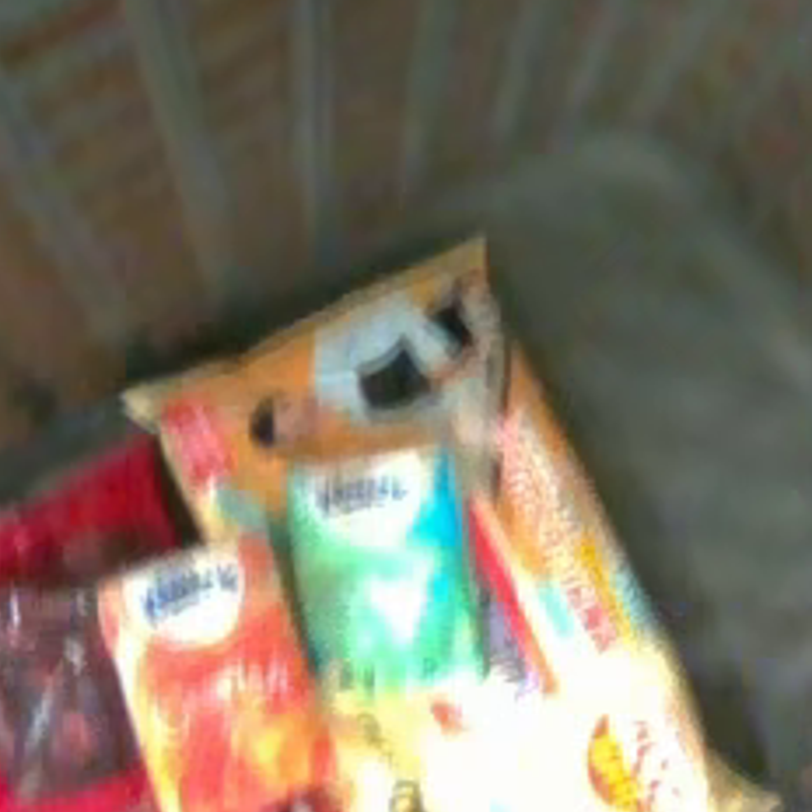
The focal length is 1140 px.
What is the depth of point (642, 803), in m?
0.363
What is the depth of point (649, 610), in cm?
39.8
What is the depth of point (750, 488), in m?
0.406
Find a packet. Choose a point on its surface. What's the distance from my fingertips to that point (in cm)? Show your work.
Where the fingertips would meet: pixel (343, 741), depth ≈ 9.5 cm
Packet: pixel (197, 621), depth ≈ 34.7 cm
Ahead = object depth - fingertip depth = 34.7 - 9.5 = 25.2 cm
Right of the fingertips ≈ -4.7 cm
Down from the fingertips ≈ 5.2 cm
Distance = √(ahead² + right² + down²) = √(25.2² + (-4.7)² + 5.2²) = 26.2 cm
